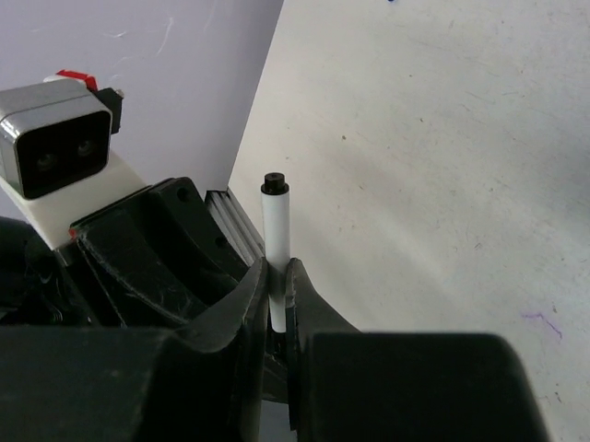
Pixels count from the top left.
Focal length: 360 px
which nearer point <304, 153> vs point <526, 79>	Point <526, 79>
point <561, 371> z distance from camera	9.2 in
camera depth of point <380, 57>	14.7 in
